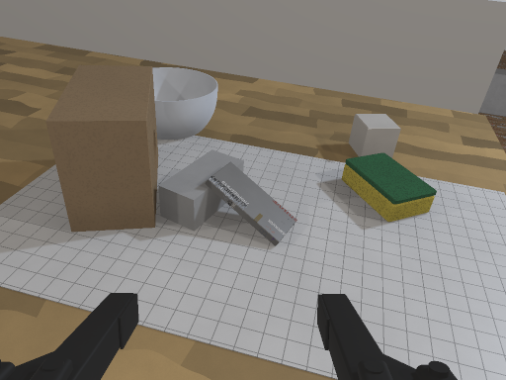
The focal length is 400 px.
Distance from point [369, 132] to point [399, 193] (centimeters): 12.4
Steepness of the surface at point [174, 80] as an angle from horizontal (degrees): 84
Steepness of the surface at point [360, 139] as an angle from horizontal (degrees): 89
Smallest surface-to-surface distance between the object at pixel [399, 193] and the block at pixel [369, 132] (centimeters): 3.6
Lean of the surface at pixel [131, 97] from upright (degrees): 90
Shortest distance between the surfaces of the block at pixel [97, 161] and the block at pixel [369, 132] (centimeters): 26.0
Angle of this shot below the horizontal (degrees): 34
